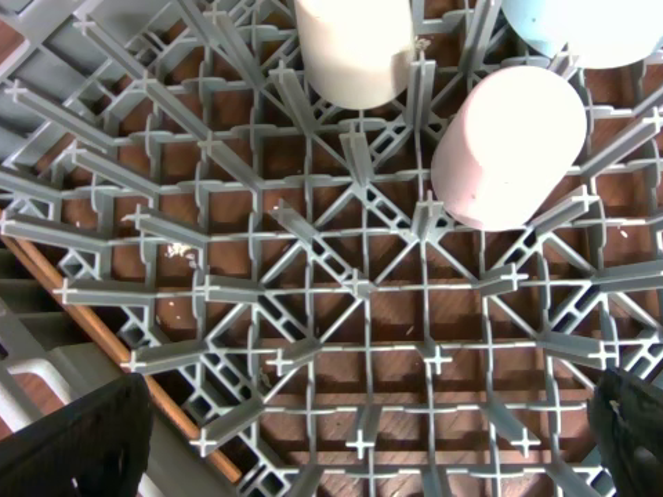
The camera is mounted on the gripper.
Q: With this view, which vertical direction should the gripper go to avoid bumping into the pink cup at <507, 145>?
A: Down.
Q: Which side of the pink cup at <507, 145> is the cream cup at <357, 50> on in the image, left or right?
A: Left.
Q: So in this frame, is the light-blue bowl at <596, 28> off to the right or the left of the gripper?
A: Right.
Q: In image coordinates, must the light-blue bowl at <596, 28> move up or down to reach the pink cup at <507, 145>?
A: Down.
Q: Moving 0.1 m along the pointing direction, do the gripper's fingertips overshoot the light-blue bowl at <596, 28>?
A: No.
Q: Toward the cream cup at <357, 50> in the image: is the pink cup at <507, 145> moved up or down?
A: Up.
